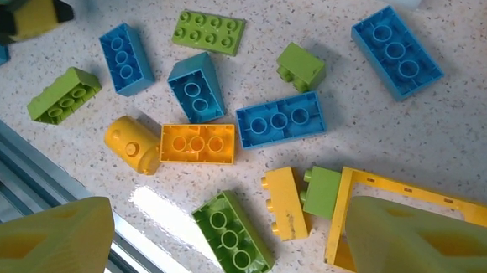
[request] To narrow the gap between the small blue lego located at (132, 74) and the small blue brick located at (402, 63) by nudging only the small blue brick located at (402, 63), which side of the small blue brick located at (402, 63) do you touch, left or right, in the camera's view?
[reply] Right
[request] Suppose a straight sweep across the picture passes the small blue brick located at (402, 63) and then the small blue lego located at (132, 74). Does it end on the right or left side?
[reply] Left
